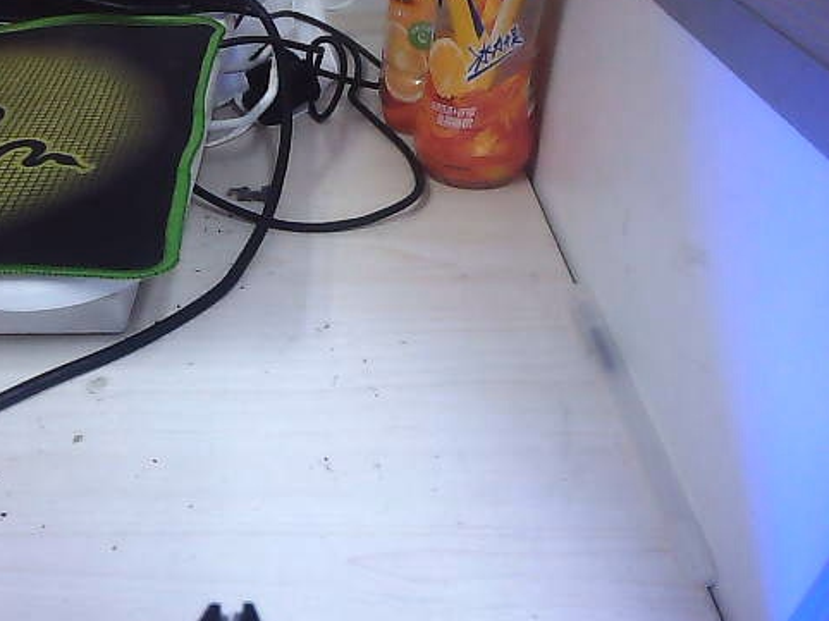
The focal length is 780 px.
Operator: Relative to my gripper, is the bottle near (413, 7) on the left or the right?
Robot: right
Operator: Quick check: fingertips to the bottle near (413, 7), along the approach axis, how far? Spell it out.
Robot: sixteen inches
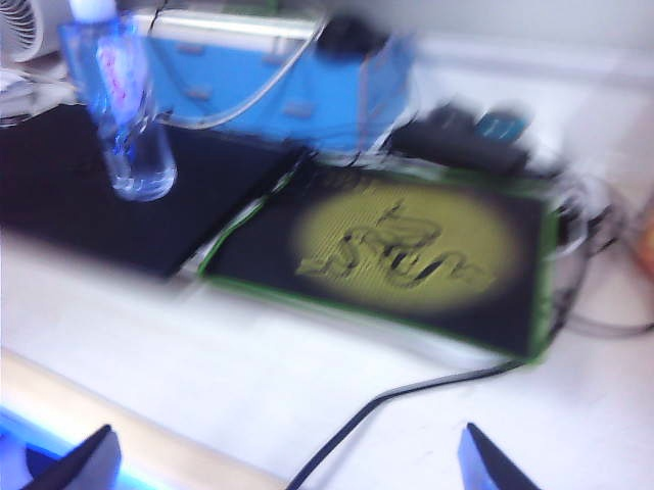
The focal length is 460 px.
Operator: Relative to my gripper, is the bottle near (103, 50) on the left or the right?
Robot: left
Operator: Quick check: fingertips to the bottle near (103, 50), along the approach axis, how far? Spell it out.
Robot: thirteen inches
